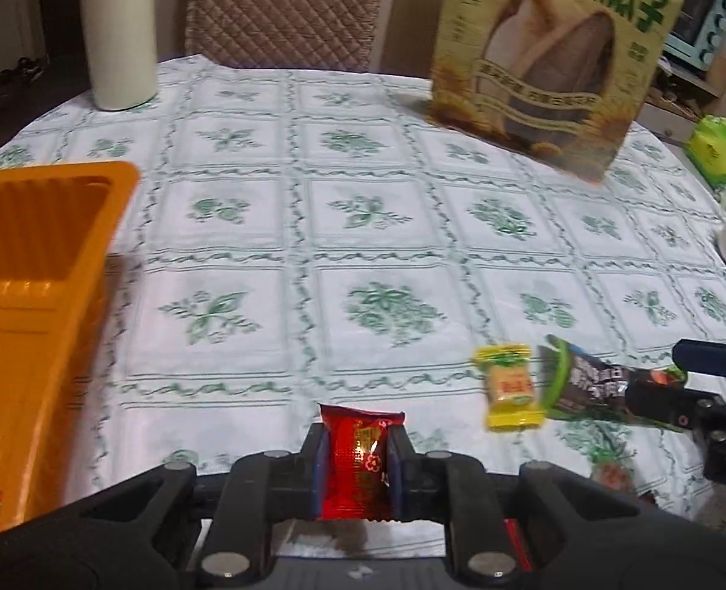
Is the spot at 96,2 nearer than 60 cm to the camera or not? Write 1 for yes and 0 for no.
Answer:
1
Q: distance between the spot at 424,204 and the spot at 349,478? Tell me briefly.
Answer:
The distance is about 22.7 cm.
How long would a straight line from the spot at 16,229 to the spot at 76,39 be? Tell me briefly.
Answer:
About 295.8 cm, straight-line.
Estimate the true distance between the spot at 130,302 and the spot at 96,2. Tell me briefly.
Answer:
Around 28.1 cm.
